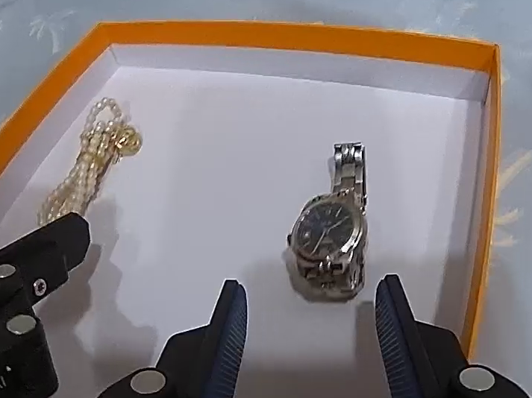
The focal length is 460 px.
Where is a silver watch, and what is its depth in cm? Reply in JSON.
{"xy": [328, 239], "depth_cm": 13.1}
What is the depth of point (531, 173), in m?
0.162
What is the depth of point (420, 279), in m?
0.144
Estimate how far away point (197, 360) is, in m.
0.086
